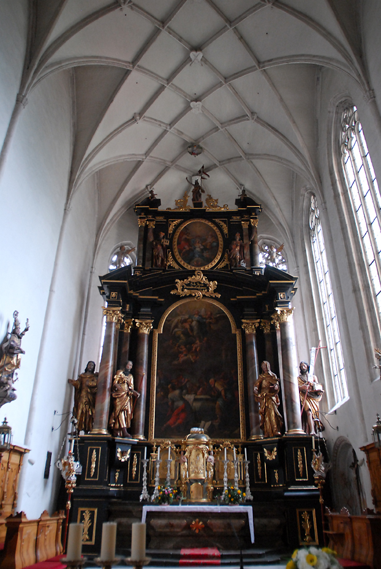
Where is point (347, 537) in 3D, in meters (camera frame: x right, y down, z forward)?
(2.78, 4.48, 8.47)

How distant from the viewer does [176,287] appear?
1495 cm

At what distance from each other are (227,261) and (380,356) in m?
6.80

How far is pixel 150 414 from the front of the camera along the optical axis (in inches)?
519

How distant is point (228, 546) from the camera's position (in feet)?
33.6

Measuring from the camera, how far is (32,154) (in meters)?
11.3

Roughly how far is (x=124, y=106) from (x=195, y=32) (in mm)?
3023

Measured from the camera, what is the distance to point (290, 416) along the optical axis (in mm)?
12273

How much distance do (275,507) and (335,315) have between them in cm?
563

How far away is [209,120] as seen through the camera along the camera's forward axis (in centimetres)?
1628

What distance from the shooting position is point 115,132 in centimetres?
1507

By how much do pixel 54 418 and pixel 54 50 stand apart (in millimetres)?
9352

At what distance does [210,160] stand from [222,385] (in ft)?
28.9

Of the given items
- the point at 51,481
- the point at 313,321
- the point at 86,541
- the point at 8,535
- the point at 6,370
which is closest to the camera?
the point at 8,535

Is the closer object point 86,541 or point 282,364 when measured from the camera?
point 86,541

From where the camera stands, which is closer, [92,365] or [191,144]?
[92,365]

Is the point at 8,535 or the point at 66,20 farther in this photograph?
the point at 66,20

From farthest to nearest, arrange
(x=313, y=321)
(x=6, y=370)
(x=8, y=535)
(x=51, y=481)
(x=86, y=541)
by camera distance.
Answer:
(x=313, y=321) → (x=51, y=481) → (x=86, y=541) → (x=6, y=370) → (x=8, y=535)

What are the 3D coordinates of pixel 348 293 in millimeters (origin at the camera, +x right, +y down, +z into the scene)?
(4061, 236, 12258)

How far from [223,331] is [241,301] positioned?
106cm

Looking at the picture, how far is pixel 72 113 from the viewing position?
14305mm

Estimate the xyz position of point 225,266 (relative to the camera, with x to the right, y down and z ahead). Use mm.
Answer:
(1109, -589, 15320)

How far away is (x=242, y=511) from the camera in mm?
10438
